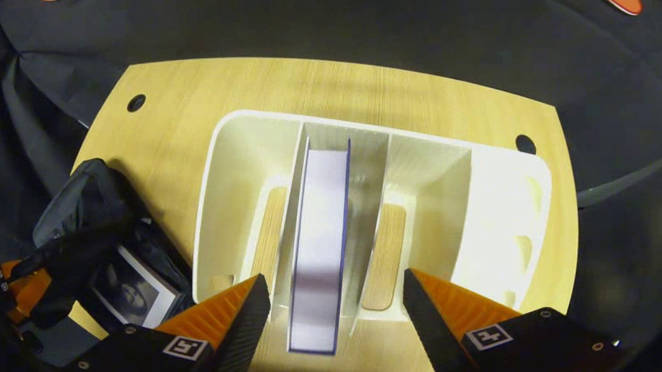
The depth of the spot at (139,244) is 14 inches.
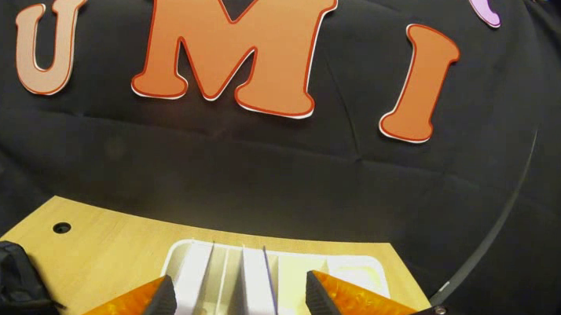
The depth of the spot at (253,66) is 17 inches.
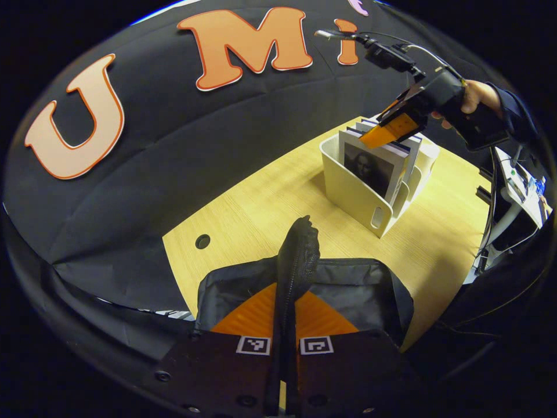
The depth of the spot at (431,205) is 18 inches.
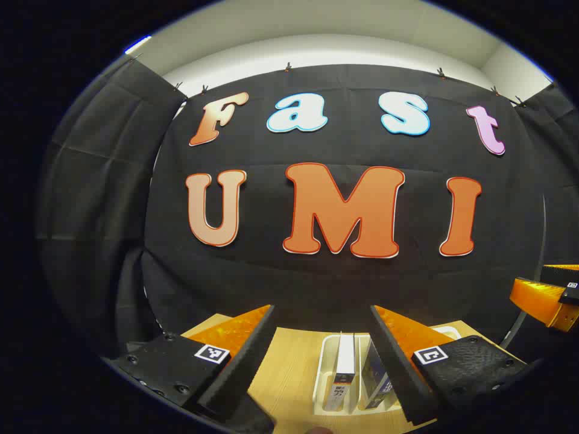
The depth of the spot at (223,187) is 27 inches.
